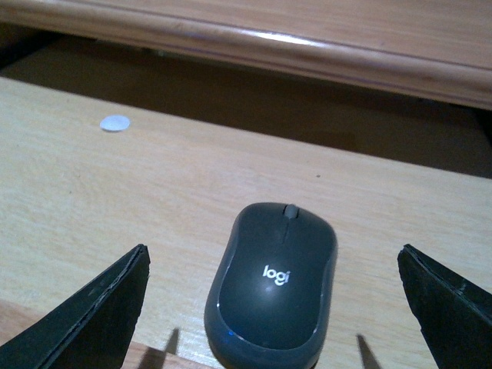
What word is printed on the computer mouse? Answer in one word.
logi
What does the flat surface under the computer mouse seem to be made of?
Wood or wood veneer
Please report the left/right offset of the small white disc near column 116, row 124 from the gripper. Answer in inches. Just the number. Use signs: + is left.
4.7
Would the hand remain short of the small white disc near column 116, row 124 following a 5 inches forward move along its axis? True or false?
true
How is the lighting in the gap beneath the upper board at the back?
Dark and shadowy
fingertips to the mouse near column 273, row 285, full move in tool frame pls
Answer in inches. Just the number. Positive means left and up and forward.
[-0.2, -1.3, 0.7]
